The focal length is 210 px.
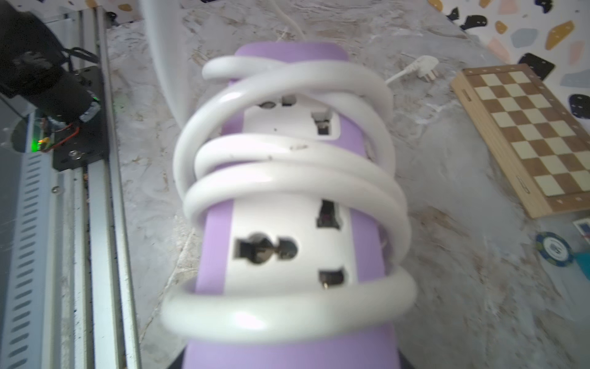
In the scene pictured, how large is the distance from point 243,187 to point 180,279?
0.25 metres

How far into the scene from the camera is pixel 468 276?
0.25 metres

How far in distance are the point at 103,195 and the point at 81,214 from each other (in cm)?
3.2

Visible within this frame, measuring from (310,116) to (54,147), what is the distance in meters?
0.43

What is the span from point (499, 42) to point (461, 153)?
1.011 ft

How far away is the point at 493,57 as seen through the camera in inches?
16.38

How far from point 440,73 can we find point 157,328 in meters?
0.58

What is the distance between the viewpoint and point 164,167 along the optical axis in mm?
308

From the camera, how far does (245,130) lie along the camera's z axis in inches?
2.81

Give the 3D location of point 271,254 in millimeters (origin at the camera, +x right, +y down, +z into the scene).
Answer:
(-5, 19, 58)

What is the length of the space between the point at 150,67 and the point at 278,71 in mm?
466

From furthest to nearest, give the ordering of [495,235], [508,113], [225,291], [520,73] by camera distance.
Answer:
[520,73]
[508,113]
[495,235]
[225,291]

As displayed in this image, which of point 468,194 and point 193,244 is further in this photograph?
point 468,194

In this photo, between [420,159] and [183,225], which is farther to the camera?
[420,159]

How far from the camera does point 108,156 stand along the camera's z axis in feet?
1.03

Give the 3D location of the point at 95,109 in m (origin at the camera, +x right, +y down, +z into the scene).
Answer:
(-0.317, -0.111, 0.334)

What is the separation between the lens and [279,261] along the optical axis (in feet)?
0.18

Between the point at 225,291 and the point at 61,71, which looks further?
the point at 61,71

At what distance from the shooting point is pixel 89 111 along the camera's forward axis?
327mm

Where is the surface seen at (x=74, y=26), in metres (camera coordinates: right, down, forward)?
(-0.472, -0.317, 0.448)

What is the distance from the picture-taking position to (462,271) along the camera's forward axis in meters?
0.25

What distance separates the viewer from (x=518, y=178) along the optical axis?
28.5 centimetres

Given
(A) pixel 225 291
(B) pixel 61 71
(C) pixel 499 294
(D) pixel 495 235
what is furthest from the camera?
(B) pixel 61 71
